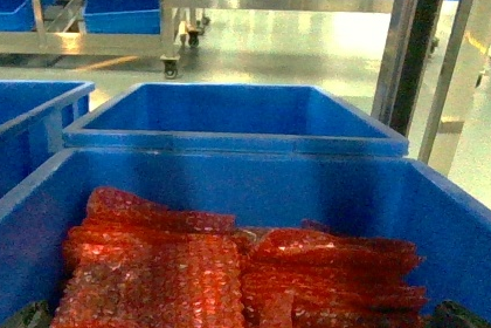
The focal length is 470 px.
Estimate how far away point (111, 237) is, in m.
0.41
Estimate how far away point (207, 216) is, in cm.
44.9
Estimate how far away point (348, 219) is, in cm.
48.2
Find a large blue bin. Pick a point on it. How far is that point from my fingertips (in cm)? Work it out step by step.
Where the fingertips would meet: pixel (233, 315), depth ≈ 10.1 cm
Large blue bin: pixel (152, 108), depth ≈ 89.1 cm
Forward = object depth - fingertip depth = 89.1 - 10.1 = 79.0 cm
Right of the fingertips ≈ -8.3 cm
Down from the fingertips ≈ -21.4 cm
Straight-line distance = √(forward² + right² + down²) = √(79.0² + (-8.3)² + (-21.4)²) = 82.3 cm
